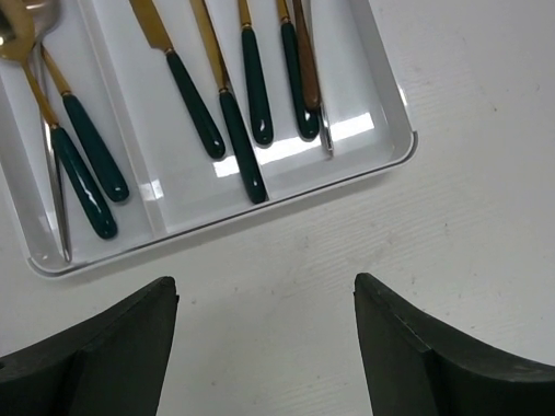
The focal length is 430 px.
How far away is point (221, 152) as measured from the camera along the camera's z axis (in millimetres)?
310

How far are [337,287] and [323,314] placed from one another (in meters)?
0.023

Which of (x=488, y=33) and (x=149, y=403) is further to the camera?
(x=488, y=33)

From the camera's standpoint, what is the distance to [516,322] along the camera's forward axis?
1.065 ft

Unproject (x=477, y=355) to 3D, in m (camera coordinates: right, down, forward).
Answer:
(0.036, 0.027, 0.076)

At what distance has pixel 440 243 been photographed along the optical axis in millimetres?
324

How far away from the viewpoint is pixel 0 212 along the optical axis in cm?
31.5

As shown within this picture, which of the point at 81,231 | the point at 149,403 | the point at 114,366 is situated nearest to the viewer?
the point at 114,366

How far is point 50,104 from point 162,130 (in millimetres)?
81

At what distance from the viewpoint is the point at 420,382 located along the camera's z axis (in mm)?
77

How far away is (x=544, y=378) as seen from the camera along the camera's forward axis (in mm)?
60

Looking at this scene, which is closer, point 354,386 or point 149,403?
point 149,403

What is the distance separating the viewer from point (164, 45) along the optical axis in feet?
1.034

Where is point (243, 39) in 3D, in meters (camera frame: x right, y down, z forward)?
(-0.024, -0.119, 0.312)

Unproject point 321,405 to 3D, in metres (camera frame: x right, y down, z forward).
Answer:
(0.033, 0.149, 0.319)

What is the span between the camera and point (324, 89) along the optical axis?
32.0cm

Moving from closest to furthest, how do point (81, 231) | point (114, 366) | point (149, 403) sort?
1. point (114, 366)
2. point (149, 403)
3. point (81, 231)

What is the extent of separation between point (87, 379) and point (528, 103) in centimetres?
35.5

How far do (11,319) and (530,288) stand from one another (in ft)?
1.282

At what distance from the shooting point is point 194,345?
317 millimetres

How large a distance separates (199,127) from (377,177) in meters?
0.134

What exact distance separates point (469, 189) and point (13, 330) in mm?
355

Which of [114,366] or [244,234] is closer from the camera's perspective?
[114,366]
